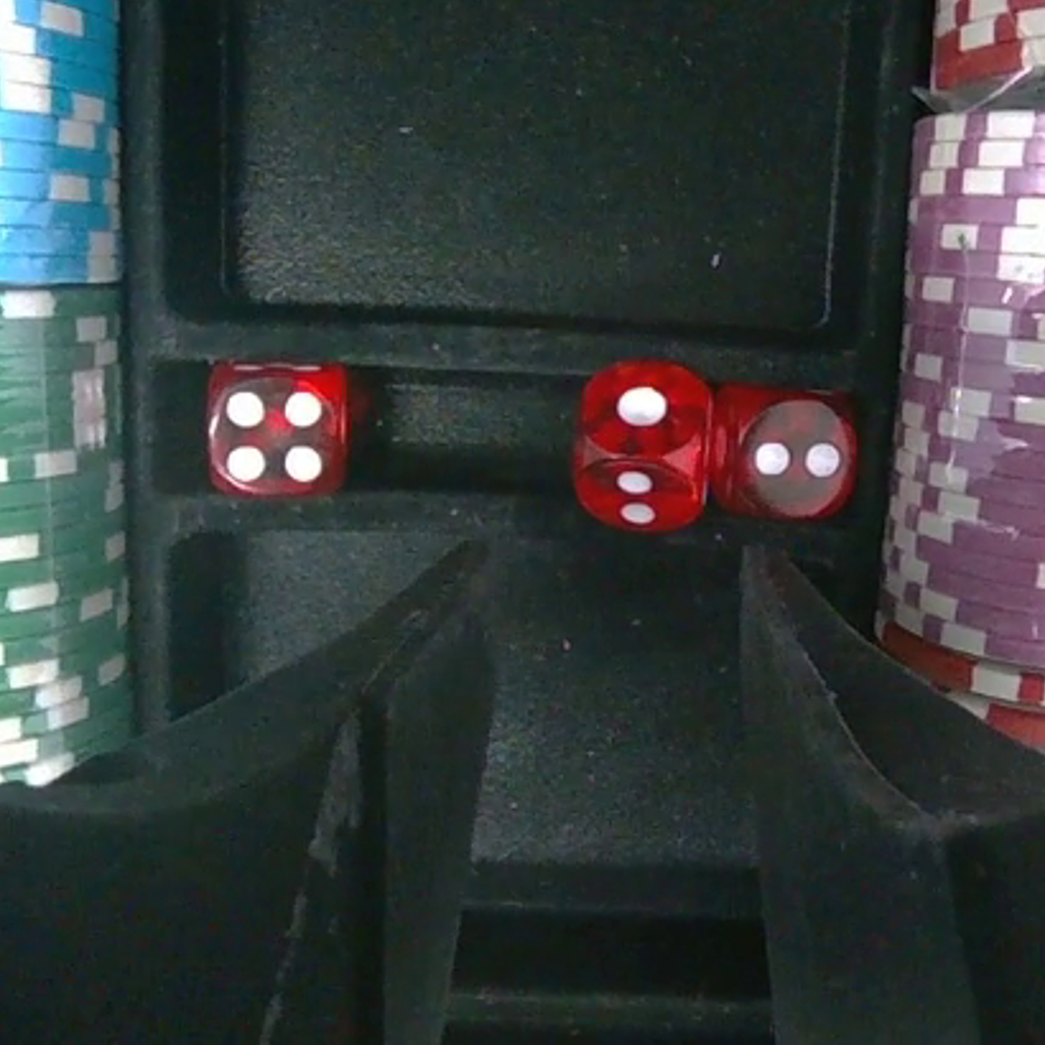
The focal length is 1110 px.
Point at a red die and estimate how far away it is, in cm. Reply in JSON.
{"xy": [281, 406], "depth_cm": 15.0}
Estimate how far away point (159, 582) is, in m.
0.154
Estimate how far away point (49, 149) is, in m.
0.133
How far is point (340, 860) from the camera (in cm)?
7.5
